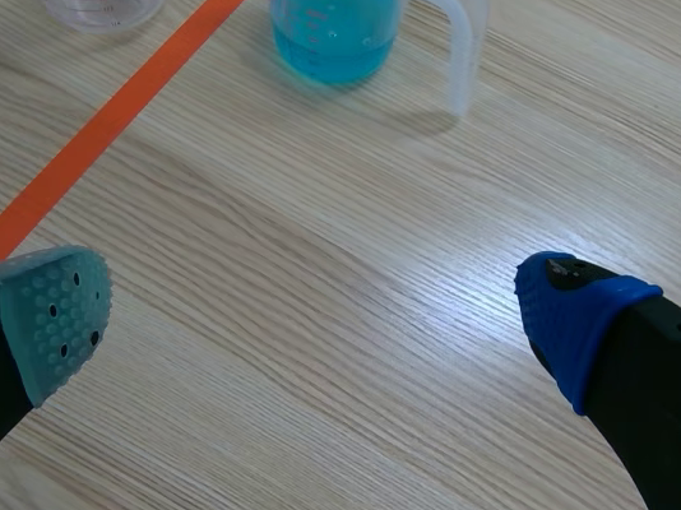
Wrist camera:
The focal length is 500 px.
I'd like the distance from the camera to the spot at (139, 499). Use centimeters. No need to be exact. 23 centimeters.
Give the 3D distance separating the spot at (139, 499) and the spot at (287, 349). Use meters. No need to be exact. 0.10 meters.
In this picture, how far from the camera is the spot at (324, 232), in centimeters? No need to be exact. 28 centimeters.
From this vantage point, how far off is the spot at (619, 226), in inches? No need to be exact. 12 inches.
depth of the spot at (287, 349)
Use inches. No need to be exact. 10 inches.
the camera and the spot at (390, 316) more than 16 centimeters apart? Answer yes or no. Yes.
